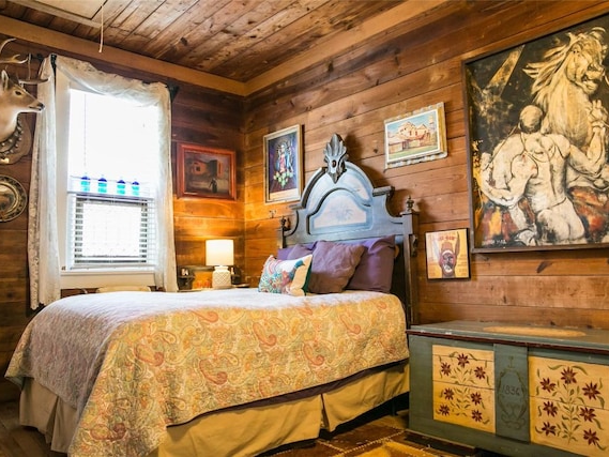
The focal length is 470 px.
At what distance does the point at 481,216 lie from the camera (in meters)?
2.86

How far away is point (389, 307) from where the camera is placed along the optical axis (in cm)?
292

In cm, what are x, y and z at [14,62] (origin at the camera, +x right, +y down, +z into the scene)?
(-200, -115, 330)

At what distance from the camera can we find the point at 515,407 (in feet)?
7.02

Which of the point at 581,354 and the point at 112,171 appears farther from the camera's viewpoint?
the point at 112,171

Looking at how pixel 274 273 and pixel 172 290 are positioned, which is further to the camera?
pixel 172 290

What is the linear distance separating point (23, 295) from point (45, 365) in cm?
128

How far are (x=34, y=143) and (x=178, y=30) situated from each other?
4.66 feet

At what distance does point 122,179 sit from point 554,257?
3.40 m

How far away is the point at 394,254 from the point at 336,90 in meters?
1.55

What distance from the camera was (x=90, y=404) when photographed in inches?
69.8

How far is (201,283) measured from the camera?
4411 mm

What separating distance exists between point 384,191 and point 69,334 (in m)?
2.15

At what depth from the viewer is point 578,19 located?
2495mm

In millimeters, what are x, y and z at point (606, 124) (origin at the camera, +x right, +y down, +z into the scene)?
(1536, -528, 2382)

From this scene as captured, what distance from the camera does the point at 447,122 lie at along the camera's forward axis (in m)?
3.10

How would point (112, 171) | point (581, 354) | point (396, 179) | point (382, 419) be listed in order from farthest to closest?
1. point (112, 171)
2. point (396, 179)
3. point (382, 419)
4. point (581, 354)

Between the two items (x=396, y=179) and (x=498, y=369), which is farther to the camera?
(x=396, y=179)

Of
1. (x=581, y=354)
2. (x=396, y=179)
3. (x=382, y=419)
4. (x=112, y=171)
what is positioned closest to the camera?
(x=581, y=354)

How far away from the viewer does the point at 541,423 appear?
2.07 meters

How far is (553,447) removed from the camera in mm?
2021

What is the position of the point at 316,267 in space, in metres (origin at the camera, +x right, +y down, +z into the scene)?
(0.08, 0.27, 3.36)

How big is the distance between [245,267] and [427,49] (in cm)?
266
